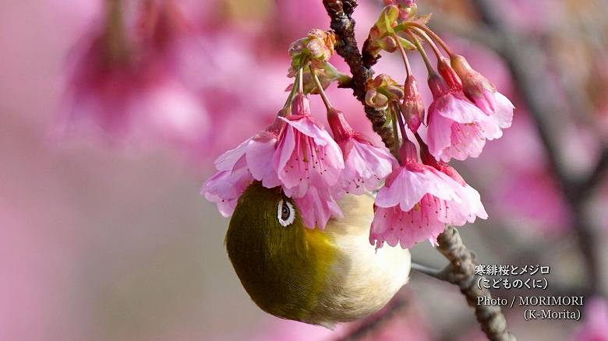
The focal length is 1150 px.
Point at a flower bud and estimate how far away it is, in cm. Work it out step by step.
Location: (475, 85)
Edges: (454, 55), (494, 110)
Span in pixels = sqrt((494 - 454)**2 + (110 - 55)**2) = 68 px
Actual span ~ 1.6 cm
Distance = focal length * actual span / span in pixels = 1150 * 1.6 / 68 = 27.1 cm
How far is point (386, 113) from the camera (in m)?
0.274
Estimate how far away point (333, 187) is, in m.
0.268
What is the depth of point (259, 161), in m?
0.267
